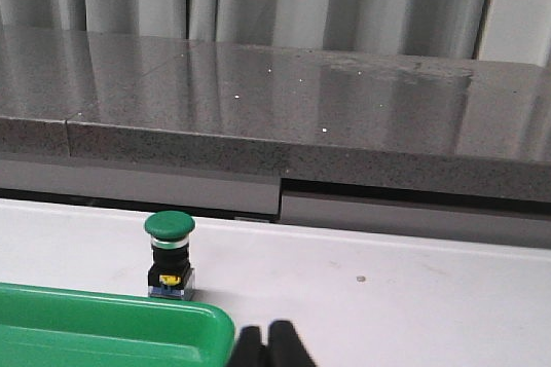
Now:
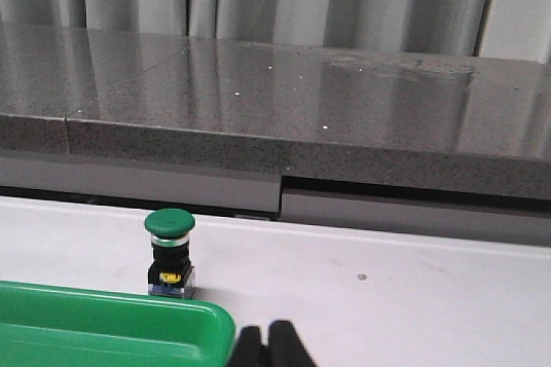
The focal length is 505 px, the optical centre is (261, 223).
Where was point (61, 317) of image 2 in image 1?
[61, 319]
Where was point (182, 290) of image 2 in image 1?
[182, 292]
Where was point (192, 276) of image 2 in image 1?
[192, 277]
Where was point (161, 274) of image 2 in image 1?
[161, 277]
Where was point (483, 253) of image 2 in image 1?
[482, 255]
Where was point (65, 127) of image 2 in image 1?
[65, 130]
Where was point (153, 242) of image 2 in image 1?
[153, 244]
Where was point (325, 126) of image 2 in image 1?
[324, 129]
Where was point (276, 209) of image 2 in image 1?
[275, 211]
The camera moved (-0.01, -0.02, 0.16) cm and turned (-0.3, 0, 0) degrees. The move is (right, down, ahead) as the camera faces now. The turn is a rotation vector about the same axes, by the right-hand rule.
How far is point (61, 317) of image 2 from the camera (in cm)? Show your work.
Same point in image 1: (61, 319)
Lens distortion: small
Without the rotation = (61, 319) rotated by (0.3, 0, 0) degrees = (61, 316)
Disparity in y = 316 − 317 = -1 px, too small to triangulate
Depth ≈ 37.8 cm
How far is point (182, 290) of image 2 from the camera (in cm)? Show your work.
Same point in image 1: (182, 292)
Lens distortion: small
Without the rotation = (182, 292) rotated by (0.3, 0, 0) degrees = (182, 289)
Disparity in y = 289 − 290 = -1 px, too small to triangulate
Depth ≈ 39.5 cm
